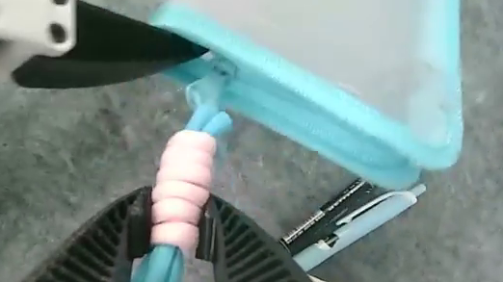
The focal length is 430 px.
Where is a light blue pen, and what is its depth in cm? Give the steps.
Pixel: (364, 219)
Edge pixels: (353, 213), (366, 234)
Apparent span = √((366 - 353)² + (234 - 213)²) = 25 px
Real span ≈ 1.4 cm
Depth = focal length · real span / apparent span = 430 · 1.4 / 25 = 24.1 cm
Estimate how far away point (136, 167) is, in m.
0.249
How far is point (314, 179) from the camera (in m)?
0.262
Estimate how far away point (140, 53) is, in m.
0.144
